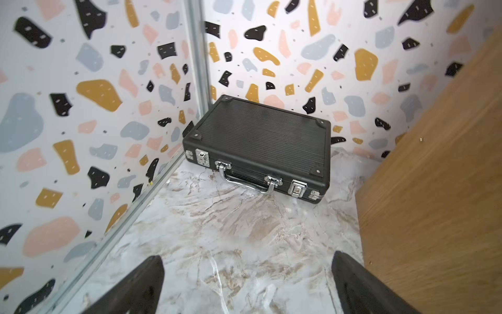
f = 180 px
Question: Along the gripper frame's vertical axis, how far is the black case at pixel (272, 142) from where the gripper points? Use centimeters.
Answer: Go 4.3 centimeters down.

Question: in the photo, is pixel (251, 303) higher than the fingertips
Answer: No.

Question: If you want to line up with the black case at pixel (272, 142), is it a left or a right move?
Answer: My answer: right.

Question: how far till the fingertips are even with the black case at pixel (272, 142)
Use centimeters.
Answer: Around 28.9 centimeters forward.

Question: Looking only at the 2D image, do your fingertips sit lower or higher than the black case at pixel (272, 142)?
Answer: In the 2D image, the fingertips appear lower than the black case at pixel (272, 142).

